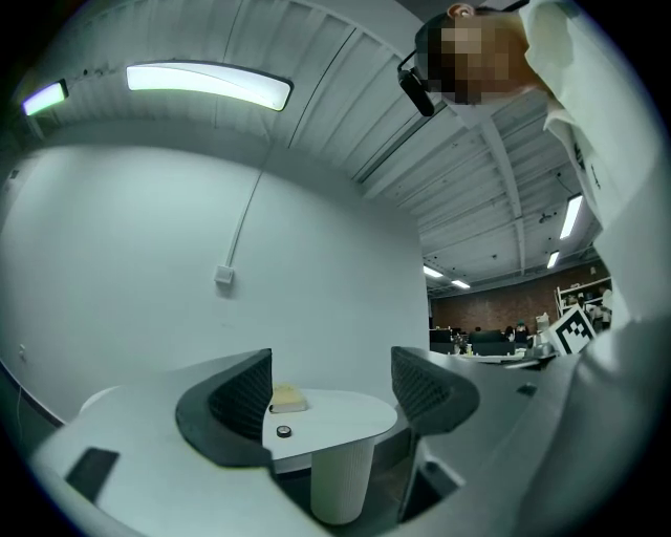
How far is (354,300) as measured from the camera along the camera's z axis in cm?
122.0

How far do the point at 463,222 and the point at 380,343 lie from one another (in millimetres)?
2360

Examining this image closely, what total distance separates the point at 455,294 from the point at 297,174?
19.438ft

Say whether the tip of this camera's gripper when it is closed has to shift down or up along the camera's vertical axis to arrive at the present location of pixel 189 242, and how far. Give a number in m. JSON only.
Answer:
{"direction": "up", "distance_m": 0.217}

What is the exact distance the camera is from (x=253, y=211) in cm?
97.7

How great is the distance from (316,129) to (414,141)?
890 mm

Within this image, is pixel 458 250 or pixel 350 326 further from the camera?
pixel 458 250

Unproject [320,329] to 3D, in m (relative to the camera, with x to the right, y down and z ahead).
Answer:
(-0.106, 0.397, 1.015)

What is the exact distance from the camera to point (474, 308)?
4443 millimetres

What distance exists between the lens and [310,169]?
135.2cm

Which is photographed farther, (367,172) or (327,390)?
(367,172)

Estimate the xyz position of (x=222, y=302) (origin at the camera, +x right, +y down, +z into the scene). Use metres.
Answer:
(-0.628, 0.178, 0.760)

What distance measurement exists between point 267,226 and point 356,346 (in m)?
1.083

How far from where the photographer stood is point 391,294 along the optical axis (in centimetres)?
146.2

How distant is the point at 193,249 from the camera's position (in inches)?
28.89

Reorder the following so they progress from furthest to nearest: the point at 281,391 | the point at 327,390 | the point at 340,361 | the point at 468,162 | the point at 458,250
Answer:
the point at 458,250
the point at 468,162
the point at 340,361
the point at 327,390
the point at 281,391

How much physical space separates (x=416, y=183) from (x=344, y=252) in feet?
4.200

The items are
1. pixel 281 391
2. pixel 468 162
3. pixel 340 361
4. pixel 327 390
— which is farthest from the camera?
pixel 468 162

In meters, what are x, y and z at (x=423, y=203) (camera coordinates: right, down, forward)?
(1.183, -0.909, 1.908)

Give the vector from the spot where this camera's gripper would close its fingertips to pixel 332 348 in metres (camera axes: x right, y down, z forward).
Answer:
(-0.031, 0.485, 0.912)

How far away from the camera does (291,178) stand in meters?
1.211

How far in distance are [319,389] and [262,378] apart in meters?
1.012

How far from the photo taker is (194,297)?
2.249 ft

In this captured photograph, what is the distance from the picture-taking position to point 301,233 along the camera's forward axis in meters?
1.126

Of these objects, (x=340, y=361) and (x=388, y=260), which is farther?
(x=388, y=260)

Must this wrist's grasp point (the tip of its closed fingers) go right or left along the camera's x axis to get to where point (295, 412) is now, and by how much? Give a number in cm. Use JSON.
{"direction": "left", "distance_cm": 18.6}

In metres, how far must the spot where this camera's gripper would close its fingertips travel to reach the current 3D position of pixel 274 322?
0.894
